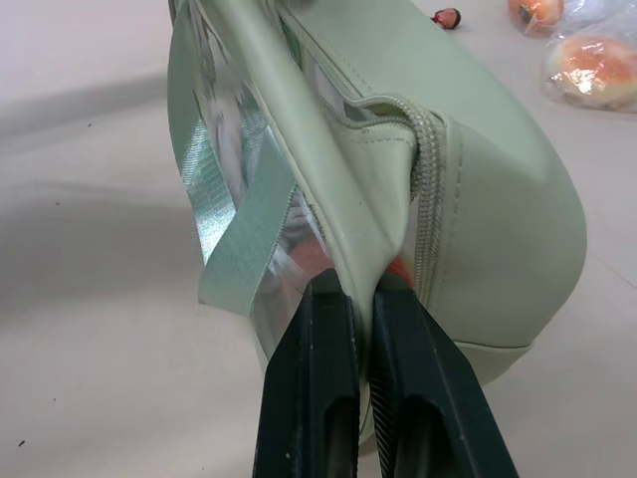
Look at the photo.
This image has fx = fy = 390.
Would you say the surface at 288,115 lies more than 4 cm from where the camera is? yes
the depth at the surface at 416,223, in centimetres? 9.1 cm
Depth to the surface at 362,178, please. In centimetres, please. 9.0 cm
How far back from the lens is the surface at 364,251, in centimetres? 7.8 cm
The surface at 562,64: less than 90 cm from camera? yes
